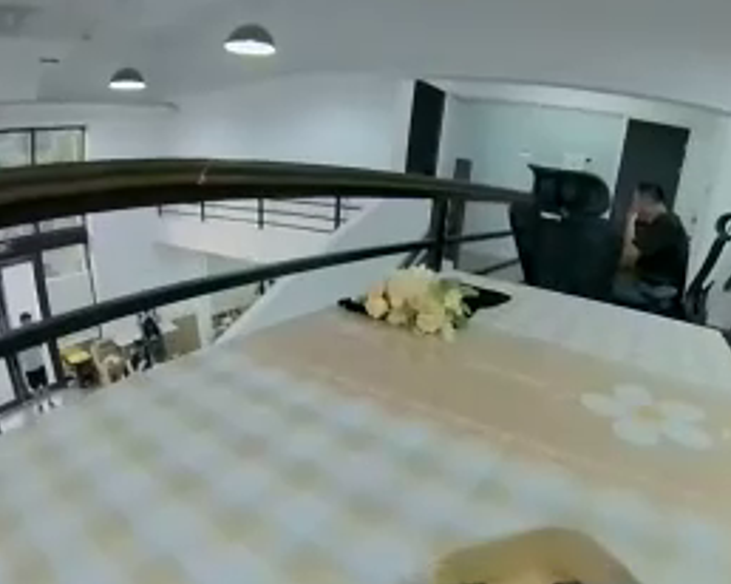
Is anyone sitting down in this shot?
Yes, one person.
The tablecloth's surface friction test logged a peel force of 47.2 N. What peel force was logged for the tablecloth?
The logged peel force was 47.2 N.
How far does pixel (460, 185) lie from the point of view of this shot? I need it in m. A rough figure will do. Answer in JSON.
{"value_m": 1.67}
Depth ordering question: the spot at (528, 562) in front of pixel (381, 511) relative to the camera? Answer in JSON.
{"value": true}
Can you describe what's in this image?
A table with a checked, flower-patterned cloth and a bunch of pale flowers stands beside a dark railing on an upper level, with a person seated near black office chairs and a lower floor visible to the left.
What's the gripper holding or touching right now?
It doesn't appear to be holding or touching anything.
